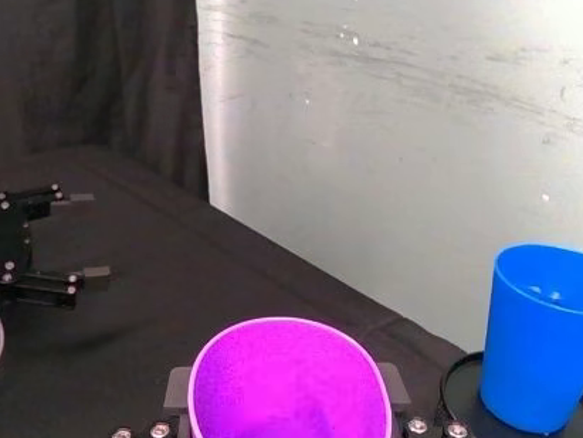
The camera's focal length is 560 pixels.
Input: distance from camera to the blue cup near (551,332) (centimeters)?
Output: Approximately 26.1 centimeters.
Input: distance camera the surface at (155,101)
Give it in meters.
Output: About 1.013 meters.
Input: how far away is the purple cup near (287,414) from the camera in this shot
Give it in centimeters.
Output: Maybe 17.3 centimeters.
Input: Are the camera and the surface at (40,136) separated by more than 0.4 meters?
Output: yes
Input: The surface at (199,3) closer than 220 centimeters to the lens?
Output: yes
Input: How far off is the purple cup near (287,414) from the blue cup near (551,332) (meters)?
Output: Looks like 0.146 meters.
